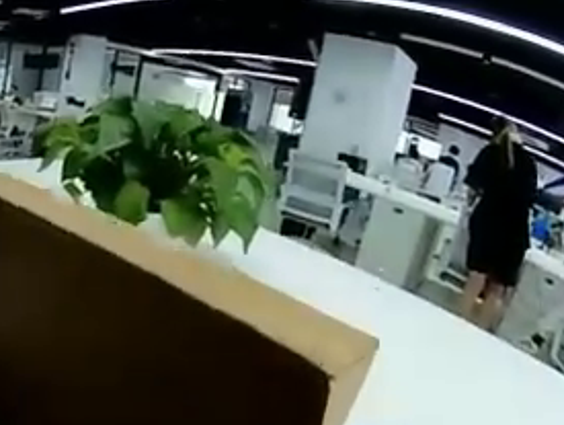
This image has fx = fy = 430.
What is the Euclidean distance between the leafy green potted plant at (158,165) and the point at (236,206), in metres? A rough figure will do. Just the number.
0.13
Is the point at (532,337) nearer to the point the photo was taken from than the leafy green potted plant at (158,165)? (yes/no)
No
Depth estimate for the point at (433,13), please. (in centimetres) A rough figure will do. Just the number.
371
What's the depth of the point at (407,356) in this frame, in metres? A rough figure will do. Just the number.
0.67
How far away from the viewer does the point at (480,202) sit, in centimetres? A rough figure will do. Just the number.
253
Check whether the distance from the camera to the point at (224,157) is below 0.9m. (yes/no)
Yes
